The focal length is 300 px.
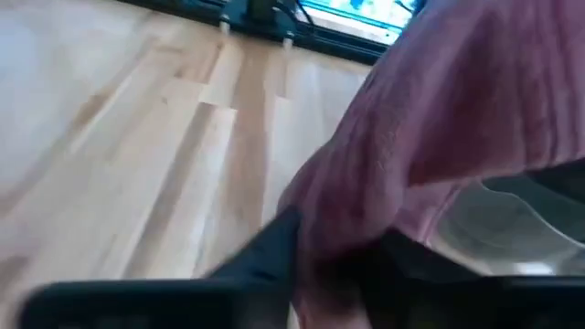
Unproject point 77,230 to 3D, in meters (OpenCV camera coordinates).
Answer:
(-0.161, 0.048, 0.213)

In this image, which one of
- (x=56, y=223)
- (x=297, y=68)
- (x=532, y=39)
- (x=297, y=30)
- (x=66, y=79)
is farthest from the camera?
(x=297, y=30)

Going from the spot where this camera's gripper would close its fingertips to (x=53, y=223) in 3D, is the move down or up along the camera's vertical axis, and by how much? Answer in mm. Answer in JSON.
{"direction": "down", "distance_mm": 24}

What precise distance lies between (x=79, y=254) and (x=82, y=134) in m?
0.126

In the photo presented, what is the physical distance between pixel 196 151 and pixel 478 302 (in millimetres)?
289

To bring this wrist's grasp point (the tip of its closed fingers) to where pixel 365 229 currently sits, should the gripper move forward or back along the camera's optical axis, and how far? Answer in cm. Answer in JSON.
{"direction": "back", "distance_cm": 2.8}

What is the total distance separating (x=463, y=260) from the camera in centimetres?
28.6

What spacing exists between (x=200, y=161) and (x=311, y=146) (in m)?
0.128

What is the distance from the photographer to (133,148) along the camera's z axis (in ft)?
0.916

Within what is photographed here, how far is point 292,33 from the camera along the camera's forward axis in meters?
0.524

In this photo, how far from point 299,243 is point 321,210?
12 mm

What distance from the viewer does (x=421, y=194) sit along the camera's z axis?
9.5 centimetres

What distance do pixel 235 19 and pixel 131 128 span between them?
300 millimetres

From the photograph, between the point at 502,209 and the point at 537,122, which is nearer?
the point at 537,122

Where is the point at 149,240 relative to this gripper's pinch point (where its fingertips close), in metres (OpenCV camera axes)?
(-0.123, 0.038, 0.113)

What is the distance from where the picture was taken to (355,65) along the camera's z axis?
550 millimetres

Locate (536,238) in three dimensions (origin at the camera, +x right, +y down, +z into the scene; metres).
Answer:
(0.160, 0.049, 0.197)

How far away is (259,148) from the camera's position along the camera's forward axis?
325 millimetres

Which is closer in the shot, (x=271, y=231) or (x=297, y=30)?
(x=271, y=231)

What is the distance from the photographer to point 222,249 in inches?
9.14

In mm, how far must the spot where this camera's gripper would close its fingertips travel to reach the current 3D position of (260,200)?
173

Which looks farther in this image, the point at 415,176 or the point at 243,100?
the point at 243,100

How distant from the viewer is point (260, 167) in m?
0.304

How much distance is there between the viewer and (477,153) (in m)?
0.084

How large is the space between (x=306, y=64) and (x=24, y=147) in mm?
386

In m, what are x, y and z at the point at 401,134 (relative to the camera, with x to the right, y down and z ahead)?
(0.028, -0.008, 0.080)

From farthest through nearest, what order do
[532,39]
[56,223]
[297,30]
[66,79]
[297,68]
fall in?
[297,30], [297,68], [66,79], [56,223], [532,39]
